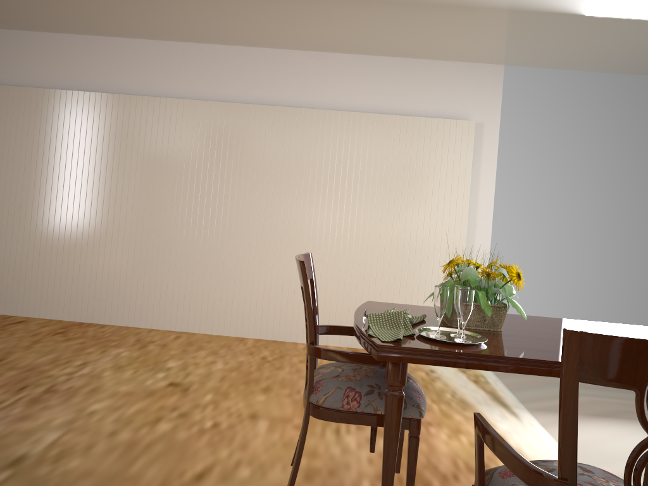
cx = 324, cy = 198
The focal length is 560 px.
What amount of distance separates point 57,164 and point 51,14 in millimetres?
1220

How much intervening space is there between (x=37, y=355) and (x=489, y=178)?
11.9 ft

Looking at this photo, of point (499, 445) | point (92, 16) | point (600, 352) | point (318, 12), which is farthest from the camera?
point (92, 16)

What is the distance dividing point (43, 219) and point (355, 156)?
2698 mm

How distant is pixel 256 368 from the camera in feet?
12.4

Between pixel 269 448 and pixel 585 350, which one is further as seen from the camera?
pixel 269 448

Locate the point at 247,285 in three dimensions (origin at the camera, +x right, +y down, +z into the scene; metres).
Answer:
(-0.64, 0.72, 4.66)

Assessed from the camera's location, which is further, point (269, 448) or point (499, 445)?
point (269, 448)

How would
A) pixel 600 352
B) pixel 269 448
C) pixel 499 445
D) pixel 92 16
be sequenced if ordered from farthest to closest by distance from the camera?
pixel 92 16 → pixel 269 448 → pixel 499 445 → pixel 600 352

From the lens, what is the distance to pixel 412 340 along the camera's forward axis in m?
1.55

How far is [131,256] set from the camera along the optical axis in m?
4.71

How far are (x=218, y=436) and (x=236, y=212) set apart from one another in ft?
7.53

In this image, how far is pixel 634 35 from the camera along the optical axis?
376 centimetres

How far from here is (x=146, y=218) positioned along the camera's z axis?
4.71 meters

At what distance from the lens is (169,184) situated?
15.5 feet

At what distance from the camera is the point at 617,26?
361cm

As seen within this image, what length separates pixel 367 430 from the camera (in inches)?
113

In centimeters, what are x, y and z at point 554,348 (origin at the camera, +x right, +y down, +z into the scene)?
(66, 43, 160)

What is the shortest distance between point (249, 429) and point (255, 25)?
2.85 metres

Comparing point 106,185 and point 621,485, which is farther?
point 106,185

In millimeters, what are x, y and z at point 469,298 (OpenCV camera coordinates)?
(408, 281, 1573)

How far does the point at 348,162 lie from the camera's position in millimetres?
4654

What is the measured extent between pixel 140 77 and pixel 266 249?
72.6 inches
